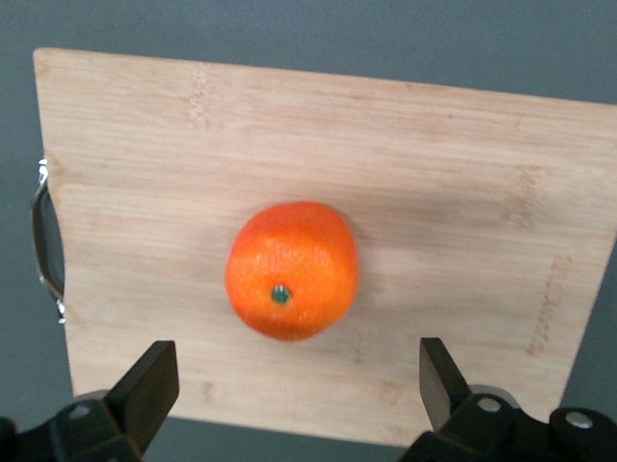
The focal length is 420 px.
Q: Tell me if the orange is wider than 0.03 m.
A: yep
